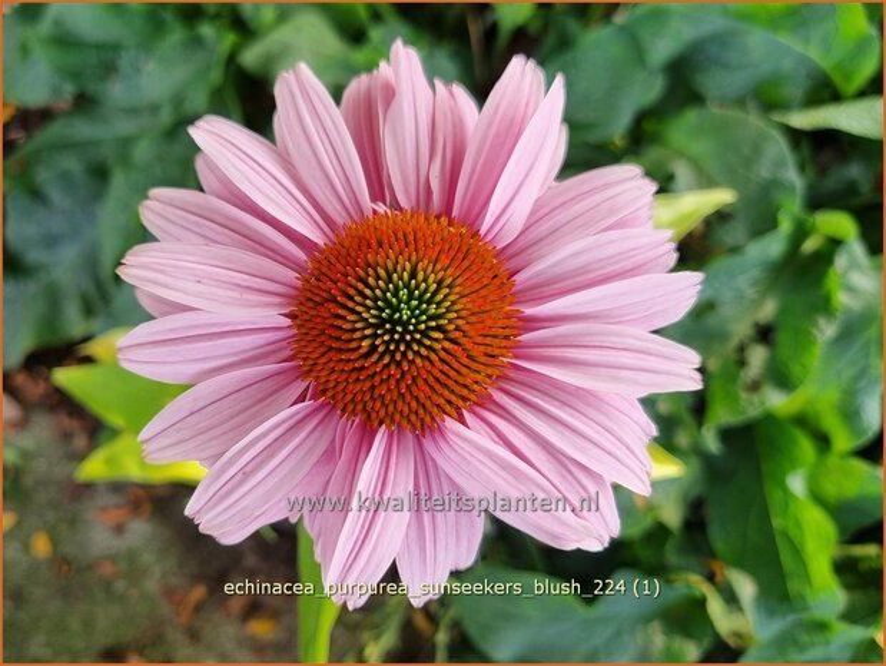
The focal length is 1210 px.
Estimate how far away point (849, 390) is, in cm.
26.6
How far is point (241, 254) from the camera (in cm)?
19.1
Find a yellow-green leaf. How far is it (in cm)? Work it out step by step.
Location: (132, 466)
Opposite edges: (83, 460), (205, 473)
Apparent size = sqrt((205 - 83)^2 + (473 - 460)^2) = 123 px
Actual size: about 2.6 cm
Depth = focal length * actual size / apparent size = 1210 * 2.6 / 123 = 25.6 cm
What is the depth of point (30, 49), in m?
0.272
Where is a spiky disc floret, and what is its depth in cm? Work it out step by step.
Location: (405, 320)
Opposite edges: (297, 357), (511, 280)
Apparent size = sqrt((511 - 297)^2 + (357 - 280)^2) = 227 px
Actual size: about 3.6 cm
Depth = focal length * actual size / apparent size = 1210 * 3.6 / 227 = 19.2 cm
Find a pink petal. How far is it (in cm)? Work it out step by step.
Location: (610, 358)
Opposite edges: (518, 347), (697, 373)
Apparent size = sqrt((697 - 518)^2 + (373 - 347)^2) = 181 px
Actual size: about 2.8 cm
Depth = focal length * actual size / apparent size = 1210 * 2.8 / 181 = 18.7 cm
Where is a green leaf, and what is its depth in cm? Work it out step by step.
Location: (773, 520)
Opposite edges: (747, 426), (799, 606)
Apparent size = sqrt((799 - 747)^2 + (606 - 426)^2) = 187 px
Actual size: about 4.2 cm
Depth = focal length * actual size / apparent size = 1210 * 4.2 / 187 = 27.2 cm
